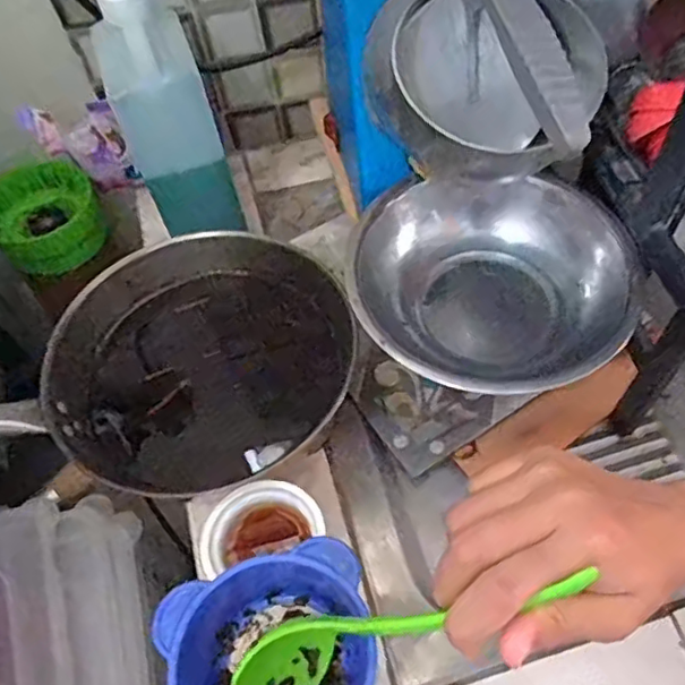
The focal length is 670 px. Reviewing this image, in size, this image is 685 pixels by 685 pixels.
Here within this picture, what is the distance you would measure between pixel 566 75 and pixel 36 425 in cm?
35.7

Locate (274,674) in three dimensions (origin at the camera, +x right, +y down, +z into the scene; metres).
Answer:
(-0.030, 0.154, 0.311)

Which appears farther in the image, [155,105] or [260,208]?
[260,208]

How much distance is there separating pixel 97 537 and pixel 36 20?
39.8 centimetres

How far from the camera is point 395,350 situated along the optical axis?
39.7 cm

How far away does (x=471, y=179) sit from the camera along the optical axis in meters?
0.428

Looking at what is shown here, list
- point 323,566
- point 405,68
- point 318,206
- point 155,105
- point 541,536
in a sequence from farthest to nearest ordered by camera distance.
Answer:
1. point 318,206
2. point 155,105
3. point 405,68
4. point 323,566
5. point 541,536

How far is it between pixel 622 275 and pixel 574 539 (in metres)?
0.247

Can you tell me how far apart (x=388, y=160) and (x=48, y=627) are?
0.395 metres

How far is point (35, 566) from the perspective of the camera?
489mm

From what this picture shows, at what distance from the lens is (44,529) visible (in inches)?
19.75

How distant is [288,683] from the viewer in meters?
0.313

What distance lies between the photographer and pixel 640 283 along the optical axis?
418mm

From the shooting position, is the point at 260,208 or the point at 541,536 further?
the point at 260,208

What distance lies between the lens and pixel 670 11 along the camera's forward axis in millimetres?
414

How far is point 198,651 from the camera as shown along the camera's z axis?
0.331 m

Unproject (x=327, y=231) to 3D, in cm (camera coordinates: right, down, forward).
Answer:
(-1.0, -10.0, 62.2)

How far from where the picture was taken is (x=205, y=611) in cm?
33.9

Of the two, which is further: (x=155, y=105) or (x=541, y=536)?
(x=155, y=105)

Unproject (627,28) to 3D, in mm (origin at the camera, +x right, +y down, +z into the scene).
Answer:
(183, -200, 419)

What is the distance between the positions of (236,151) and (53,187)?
0.559 feet

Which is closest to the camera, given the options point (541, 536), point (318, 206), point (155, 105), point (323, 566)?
point (541, 536)

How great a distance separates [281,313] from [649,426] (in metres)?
0.302
